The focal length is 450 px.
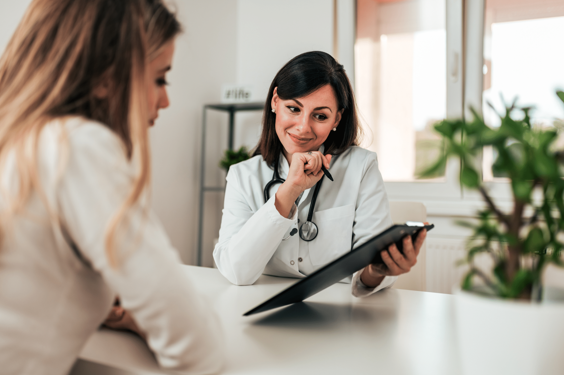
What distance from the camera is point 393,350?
695mm

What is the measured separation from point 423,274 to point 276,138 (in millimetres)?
713

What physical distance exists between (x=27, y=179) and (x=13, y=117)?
0.10 meters

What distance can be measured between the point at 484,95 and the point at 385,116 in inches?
24.6

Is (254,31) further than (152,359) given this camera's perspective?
Yes

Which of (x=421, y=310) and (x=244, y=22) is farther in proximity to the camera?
(x=244, y=22)

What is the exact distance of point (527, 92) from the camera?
2693 mm

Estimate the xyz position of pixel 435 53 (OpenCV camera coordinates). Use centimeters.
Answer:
(98, -85, 288)

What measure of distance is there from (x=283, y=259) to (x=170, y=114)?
1.82 m

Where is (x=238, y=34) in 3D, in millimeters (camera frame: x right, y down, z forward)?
(-335, -1180, 3484)

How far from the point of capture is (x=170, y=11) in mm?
652

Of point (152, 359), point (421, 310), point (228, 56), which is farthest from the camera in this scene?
point (228, 56)

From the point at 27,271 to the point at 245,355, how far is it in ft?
1.03

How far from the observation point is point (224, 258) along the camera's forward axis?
122 cm

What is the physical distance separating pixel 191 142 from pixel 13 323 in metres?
2.63

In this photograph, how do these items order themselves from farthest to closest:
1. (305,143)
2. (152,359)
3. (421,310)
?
(305,143), (421,310), (152,359)

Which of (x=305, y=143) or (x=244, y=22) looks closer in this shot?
(x=305, y=143)

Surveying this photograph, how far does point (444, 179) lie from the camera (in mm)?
2872

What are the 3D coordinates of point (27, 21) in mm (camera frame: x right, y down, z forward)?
(-332, -216, 590)

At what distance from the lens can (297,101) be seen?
4.61 ft

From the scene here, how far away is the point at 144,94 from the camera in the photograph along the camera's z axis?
1.94 ft

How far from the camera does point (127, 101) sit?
59 cm

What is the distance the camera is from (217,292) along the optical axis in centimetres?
107
